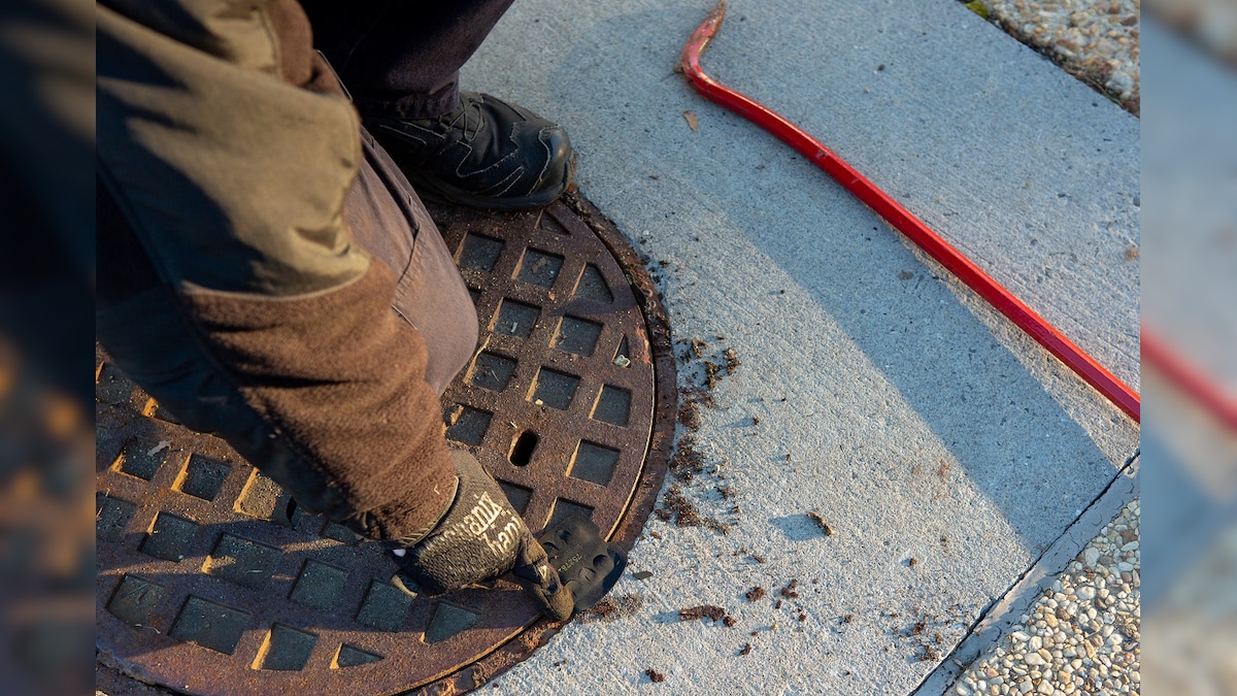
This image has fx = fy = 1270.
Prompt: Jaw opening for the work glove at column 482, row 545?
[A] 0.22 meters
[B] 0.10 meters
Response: [B] 0.10 meters

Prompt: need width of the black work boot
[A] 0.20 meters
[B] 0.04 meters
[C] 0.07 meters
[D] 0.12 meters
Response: [D] 0.12 meters

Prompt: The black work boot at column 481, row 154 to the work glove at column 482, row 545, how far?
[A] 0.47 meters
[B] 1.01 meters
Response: [A] 0.47 meters

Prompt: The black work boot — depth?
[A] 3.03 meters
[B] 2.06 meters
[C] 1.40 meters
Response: [C] 1.40 meters

